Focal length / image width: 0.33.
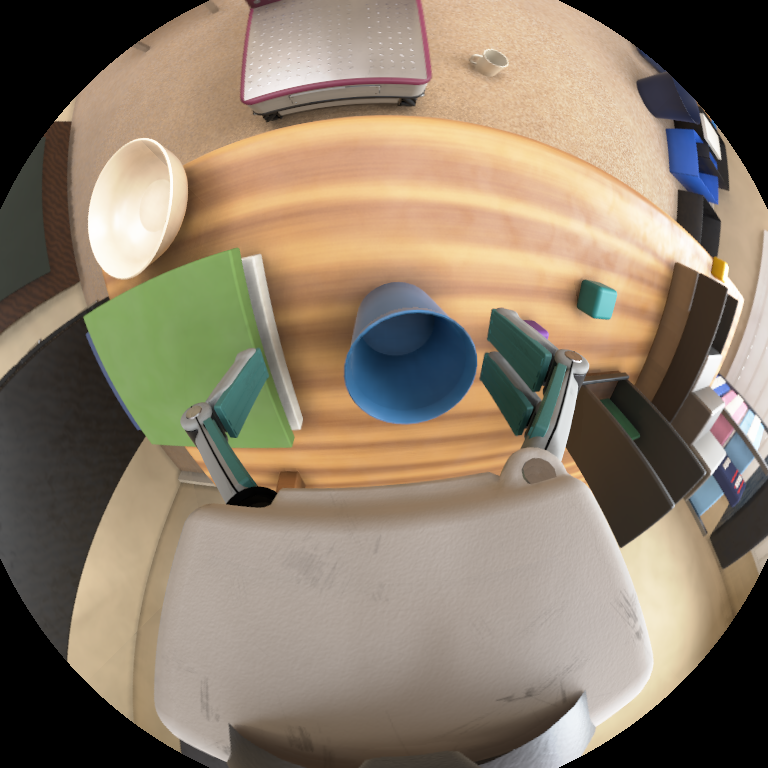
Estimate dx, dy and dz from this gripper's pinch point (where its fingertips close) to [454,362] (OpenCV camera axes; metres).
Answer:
(0.054, 0.001, 0.045)

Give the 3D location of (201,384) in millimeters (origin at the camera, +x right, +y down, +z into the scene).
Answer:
(-155, 0, 178)

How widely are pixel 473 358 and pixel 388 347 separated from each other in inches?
3.87

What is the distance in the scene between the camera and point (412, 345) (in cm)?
22.8

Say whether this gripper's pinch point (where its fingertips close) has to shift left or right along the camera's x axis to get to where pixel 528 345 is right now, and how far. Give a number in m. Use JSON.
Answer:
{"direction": "right", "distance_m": 0.062}

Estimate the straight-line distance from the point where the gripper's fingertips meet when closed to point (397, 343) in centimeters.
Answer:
10.0

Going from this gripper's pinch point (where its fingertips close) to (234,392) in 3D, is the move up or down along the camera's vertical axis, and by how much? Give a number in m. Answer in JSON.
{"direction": "down", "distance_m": 0.020}

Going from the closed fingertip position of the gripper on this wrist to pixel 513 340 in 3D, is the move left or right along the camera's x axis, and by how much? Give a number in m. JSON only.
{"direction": "right", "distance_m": 0.062}

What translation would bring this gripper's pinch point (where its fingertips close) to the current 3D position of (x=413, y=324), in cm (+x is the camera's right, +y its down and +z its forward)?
(3.0, -3.5, 8.7)

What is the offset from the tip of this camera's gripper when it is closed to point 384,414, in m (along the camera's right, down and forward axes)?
(0.005, 0.037, 0.040)

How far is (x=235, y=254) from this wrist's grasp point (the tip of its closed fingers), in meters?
0.11

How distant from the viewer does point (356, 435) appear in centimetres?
29.6

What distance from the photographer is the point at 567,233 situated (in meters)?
0.17

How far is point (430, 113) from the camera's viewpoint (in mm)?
513

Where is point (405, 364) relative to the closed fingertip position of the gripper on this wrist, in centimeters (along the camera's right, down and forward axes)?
(2.3, 0.0, 9.1)

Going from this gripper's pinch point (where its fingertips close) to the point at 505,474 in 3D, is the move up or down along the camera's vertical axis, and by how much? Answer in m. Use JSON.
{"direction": "down", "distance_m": 0.034}

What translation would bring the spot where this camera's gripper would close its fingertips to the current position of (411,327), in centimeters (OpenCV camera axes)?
(2.9, -3.3, 8.8)

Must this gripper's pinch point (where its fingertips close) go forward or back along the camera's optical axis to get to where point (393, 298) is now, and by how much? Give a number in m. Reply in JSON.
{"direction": "forward", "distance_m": 0.024}

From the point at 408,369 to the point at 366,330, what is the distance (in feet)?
0.30

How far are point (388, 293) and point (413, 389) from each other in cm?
7.4
